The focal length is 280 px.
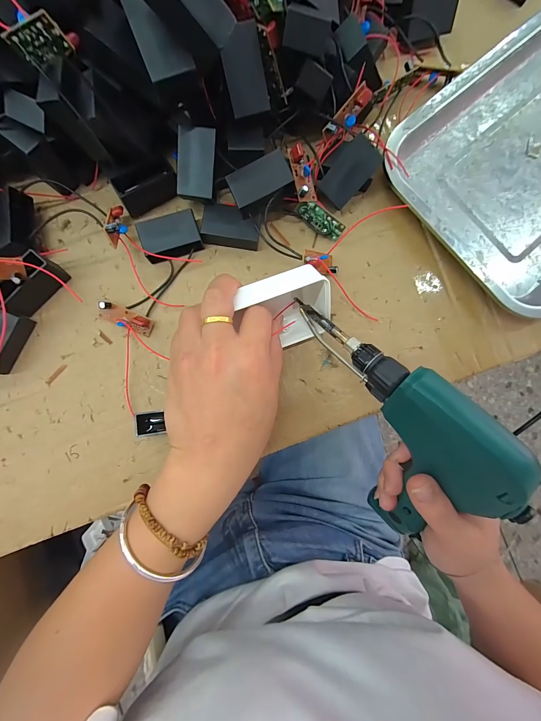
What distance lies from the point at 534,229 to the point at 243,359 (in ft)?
0.99

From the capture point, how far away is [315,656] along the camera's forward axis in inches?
7.17

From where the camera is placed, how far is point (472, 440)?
15.0 cm

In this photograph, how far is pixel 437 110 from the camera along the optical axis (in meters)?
0.25

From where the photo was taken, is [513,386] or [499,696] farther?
[513,386]

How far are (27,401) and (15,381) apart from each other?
0.02 meters

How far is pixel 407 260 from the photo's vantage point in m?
0.26

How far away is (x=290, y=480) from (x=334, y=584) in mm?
136

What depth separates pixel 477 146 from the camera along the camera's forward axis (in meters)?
0.27

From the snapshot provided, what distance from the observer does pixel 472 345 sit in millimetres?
251

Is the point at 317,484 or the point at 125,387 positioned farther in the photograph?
the point at 317,484

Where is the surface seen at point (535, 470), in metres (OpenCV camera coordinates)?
(0.138, 0.057, 0.147)

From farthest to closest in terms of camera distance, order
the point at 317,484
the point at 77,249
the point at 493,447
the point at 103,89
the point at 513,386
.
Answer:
the point at 513,386 → the point at 317,484 → the point at 77,249 → the point at 103,89 → the point at 493,447

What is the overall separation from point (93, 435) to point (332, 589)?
268mm

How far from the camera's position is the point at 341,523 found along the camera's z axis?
1.220 feet

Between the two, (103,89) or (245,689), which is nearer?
(245,689)

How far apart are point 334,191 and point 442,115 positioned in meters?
0.13

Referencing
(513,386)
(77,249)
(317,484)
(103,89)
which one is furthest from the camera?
(513,386)

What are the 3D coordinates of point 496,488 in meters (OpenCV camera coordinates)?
(0.122, 0.069, 0.153)

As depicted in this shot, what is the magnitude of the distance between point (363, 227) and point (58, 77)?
0.24m

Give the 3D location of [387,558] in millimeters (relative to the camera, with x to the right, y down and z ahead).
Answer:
(146, 247, 353)

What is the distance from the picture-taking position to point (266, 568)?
301 millimetres

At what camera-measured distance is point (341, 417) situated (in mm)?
241
